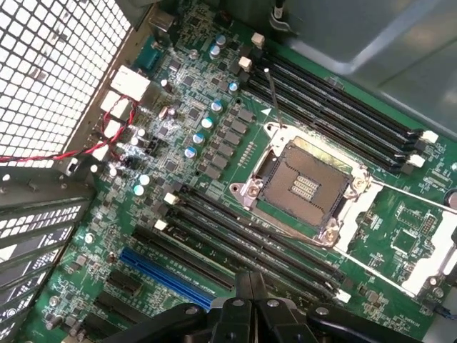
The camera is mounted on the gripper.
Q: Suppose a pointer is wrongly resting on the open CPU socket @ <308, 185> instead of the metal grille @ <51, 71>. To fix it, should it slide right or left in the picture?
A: left
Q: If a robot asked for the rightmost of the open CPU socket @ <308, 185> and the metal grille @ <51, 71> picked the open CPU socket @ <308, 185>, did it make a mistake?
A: no
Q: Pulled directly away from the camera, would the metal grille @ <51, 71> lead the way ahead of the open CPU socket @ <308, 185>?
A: no
